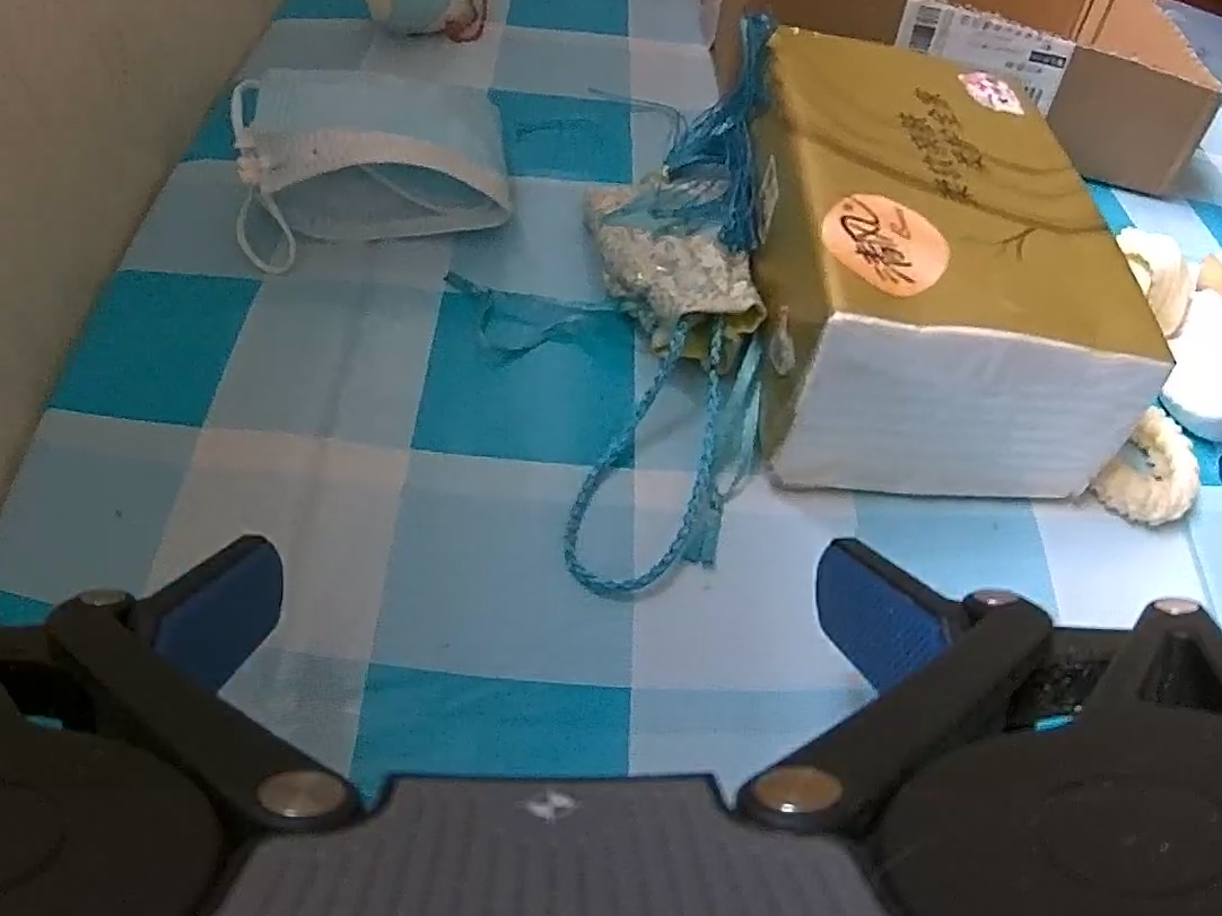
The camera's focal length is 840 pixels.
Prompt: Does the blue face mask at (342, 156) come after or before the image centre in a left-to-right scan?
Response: before

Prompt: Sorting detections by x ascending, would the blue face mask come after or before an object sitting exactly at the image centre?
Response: before

